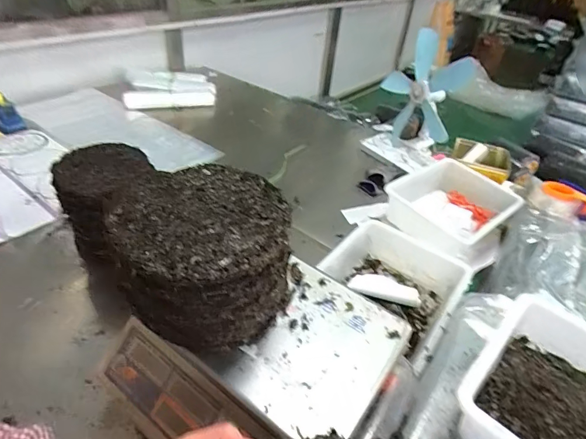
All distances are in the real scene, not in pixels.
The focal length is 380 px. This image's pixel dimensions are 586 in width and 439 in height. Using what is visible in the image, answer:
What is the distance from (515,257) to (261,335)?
756 millimetres

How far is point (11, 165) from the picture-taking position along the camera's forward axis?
1172 mm

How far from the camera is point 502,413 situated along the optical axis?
20.19 inches

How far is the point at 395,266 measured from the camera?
3.234ft

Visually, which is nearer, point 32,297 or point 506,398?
point 506,398

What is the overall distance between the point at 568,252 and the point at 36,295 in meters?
1.24

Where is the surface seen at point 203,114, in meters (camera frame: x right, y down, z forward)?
(-0.400, -0.470, 1.696)

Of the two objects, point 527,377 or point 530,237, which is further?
point 530,237

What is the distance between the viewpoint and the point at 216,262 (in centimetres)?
40.3

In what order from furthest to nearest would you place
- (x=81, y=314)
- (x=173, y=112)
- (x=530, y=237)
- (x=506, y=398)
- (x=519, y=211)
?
(x=173, y=112)
(x=519, y=211)
(x=530, y=237)
(x=81, y=314)
(x=506, y=398)

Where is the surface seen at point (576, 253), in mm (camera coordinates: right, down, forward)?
(687, 81, 922)

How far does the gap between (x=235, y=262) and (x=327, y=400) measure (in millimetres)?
202

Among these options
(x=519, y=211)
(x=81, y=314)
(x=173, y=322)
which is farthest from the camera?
(x=519, y=211)

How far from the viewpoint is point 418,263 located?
960 millimetres

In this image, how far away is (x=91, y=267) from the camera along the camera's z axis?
91.7 centimetres

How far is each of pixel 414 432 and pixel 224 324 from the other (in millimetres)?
322

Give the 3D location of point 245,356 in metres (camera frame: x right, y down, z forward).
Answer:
(-0.061, 0.175, 0.484)

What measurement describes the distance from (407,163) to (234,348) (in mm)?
1114

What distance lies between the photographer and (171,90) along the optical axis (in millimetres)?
1813

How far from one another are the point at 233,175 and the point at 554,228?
0.90m

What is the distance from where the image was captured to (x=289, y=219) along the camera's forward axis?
0.48 m

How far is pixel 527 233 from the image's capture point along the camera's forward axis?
0.98m

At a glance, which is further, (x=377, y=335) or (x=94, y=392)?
(x=94, y=392)
